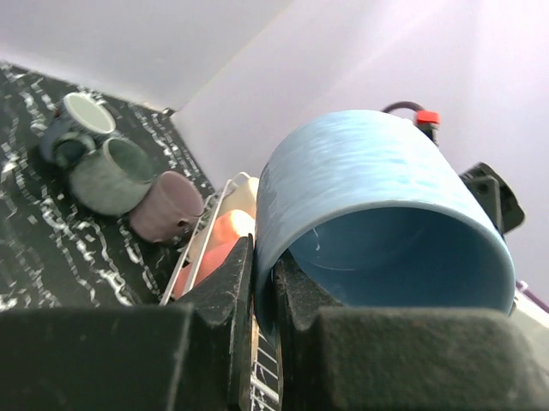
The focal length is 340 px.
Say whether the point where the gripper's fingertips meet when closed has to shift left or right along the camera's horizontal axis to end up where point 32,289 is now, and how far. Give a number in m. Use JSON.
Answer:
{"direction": "left", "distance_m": 0.238}

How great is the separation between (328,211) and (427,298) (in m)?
0.089

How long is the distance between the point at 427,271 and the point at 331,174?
8.2cm

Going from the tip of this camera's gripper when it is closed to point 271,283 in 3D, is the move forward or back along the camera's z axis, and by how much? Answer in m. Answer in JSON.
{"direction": "back", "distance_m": 0.032}

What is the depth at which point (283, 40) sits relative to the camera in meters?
0.808

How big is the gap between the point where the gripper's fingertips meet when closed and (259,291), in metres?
0.034

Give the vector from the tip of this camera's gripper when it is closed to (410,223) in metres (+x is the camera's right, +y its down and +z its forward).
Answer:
(0.074, -0.011, 0.021)

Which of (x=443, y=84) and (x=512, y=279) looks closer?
(x=512, y=279)

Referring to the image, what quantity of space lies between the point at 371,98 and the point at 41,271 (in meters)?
0.670

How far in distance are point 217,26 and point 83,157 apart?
48.1 cm

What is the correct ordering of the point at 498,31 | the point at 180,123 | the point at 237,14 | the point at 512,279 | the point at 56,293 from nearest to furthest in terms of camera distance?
the point at 512,279 < the point at 56,293 < the point at 498,31 < the point at 237,14 < the point at 180,123

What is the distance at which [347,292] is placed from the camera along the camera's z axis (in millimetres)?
173

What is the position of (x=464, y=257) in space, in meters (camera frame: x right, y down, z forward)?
(0.081, 0.020, 0.138)

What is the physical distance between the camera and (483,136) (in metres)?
0.640

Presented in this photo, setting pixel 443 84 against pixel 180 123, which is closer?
pixel 443 84

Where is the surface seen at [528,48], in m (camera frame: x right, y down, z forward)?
(0.479, -0.293, 0.611)

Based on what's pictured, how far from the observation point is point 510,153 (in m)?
0.624

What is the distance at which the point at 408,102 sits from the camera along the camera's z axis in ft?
2.262

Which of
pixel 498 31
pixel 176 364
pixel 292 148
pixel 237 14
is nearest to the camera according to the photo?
pixel 176 364

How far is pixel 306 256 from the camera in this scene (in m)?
0.180

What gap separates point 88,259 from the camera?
1.355 feet

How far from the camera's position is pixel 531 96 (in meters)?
0.611

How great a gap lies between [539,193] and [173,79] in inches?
31.49

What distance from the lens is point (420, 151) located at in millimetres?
125

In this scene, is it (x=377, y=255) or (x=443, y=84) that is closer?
(x=377, y=255)

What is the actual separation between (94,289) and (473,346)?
43.5cm

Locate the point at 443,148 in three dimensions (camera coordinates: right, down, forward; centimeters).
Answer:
(35.0, -11.8, 66.7)
